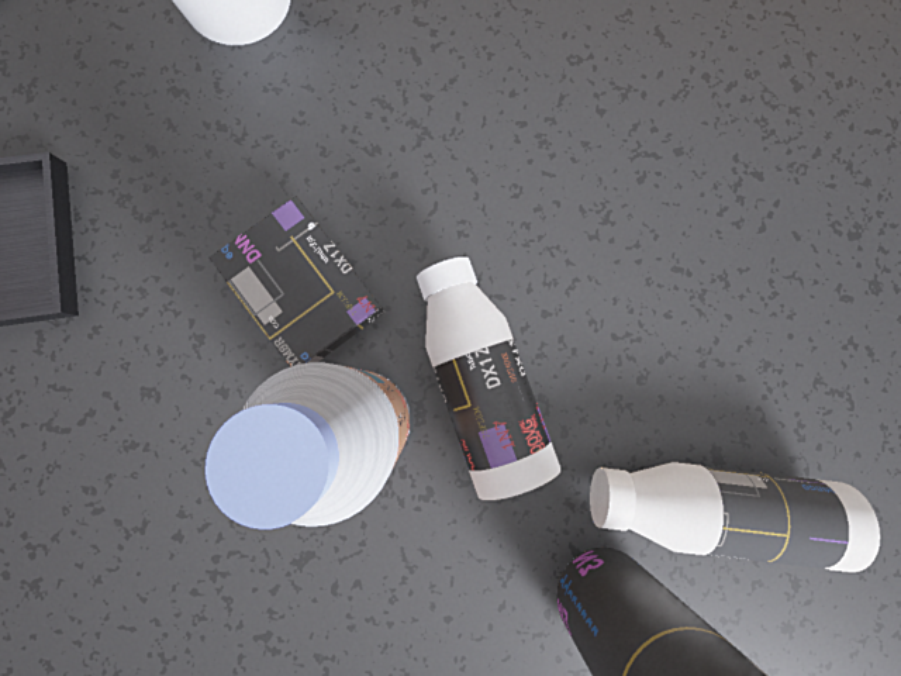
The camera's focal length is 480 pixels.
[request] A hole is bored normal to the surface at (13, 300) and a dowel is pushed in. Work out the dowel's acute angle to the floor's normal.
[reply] 0 deg
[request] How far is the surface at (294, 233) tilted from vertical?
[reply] 90 deg
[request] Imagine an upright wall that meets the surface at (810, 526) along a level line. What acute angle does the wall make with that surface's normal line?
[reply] 5 deg
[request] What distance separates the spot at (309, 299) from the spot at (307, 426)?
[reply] 152 mm
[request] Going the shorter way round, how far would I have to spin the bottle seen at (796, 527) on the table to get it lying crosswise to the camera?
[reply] 7 deg
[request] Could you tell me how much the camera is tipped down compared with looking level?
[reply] 84 deg
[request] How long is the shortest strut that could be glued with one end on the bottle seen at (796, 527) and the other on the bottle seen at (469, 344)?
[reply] 23 mm
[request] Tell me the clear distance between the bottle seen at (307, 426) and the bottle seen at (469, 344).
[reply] 20 mm
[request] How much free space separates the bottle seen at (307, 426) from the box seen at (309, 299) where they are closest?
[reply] 14 mm
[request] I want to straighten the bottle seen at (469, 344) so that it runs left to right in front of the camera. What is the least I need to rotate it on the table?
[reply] 70 deg
